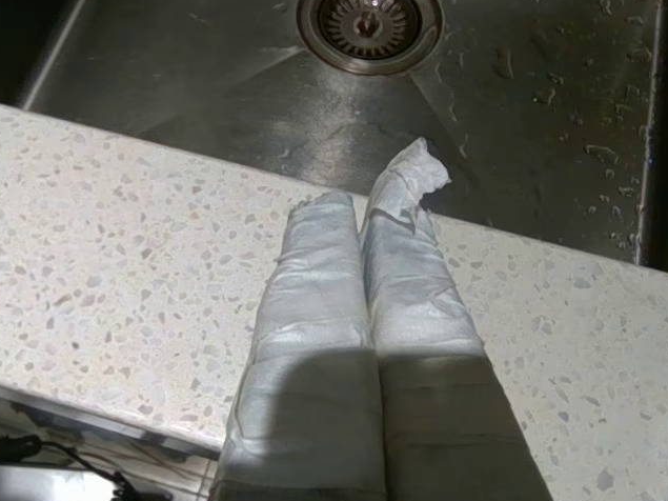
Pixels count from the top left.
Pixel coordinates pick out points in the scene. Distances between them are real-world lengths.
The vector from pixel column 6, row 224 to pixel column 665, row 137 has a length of 46.6 cm.
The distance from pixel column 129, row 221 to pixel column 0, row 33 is 31.3 cm.
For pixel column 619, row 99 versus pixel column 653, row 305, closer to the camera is pixel column 653, row 305.
